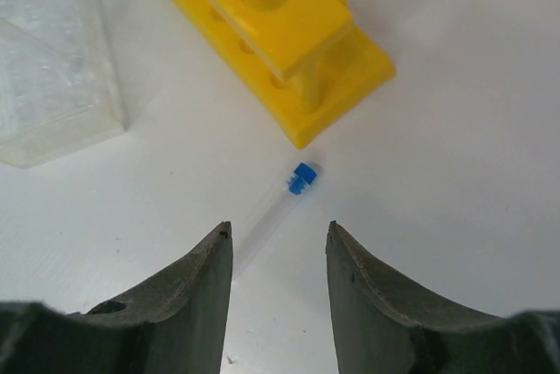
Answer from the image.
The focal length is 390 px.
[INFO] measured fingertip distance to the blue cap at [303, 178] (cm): 8.2
